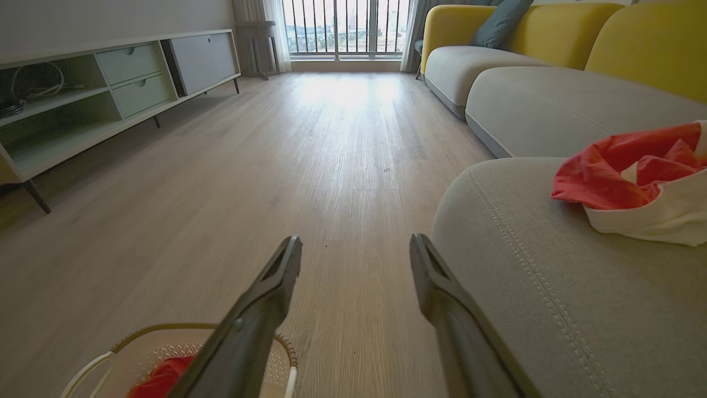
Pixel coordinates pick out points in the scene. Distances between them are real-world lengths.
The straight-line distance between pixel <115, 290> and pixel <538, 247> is 927 millimetres.
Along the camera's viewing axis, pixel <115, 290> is 691 millimetres out.
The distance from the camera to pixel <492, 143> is 1215 millimetres.
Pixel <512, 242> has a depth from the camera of 317 millimetres.
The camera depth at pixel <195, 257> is 784 millimetres.
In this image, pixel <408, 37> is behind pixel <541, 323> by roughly 2908 millimetres.
